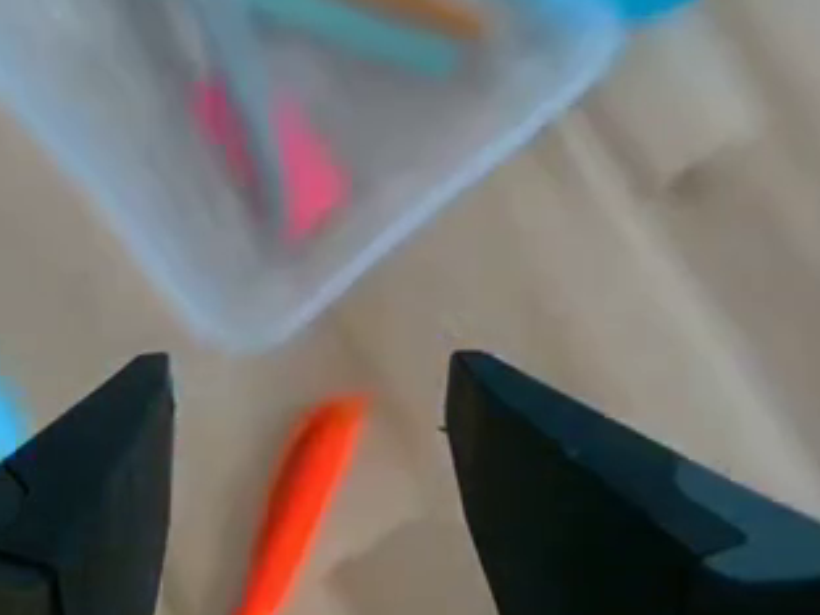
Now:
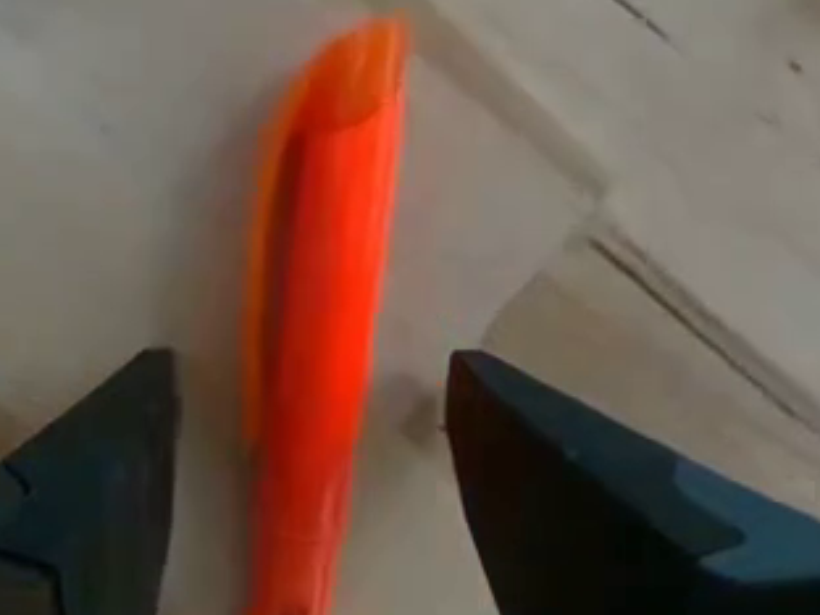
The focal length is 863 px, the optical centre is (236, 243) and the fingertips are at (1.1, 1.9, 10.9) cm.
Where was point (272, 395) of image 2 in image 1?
[257, 561]
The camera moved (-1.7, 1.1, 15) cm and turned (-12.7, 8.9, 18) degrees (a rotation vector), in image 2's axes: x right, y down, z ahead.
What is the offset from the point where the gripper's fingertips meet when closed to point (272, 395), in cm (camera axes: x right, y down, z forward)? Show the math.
Same point in image 1: (257, 561)
Lens distortion: small
Corrected for the turn = (257, 561) rotated by (12.7, -8.9, -18) degrees = (190, 360)
Disparity in x = 190 - 272 = -82 px
Pixels from centre = 190 - 236 = -46 px
Depth = (focal length * move right - pixels from centre * move ahead) / disparity = (863 * (-1.7) - (-46) * 15) / (-82) = (-1467.1 - (-690)) / (-82) = -777.1 / (-82) = 9.5 cm
Right of the camera = (x - centre x) * depth / focal length = (272 - 236) * 9.5 / 863 = 0.4 cm
Down from the camera = (y - centre y) * depth / focal length = (395 - 243) * 9.5 / 863 = 1.7 cm
Offset = (right, down, depth) - fingertips = (0.4, 1.7, 9.5) - (1.1, 1.9, 10.9) = (-0.7, -0.2, -1.4) cm
Between the fingers? yes
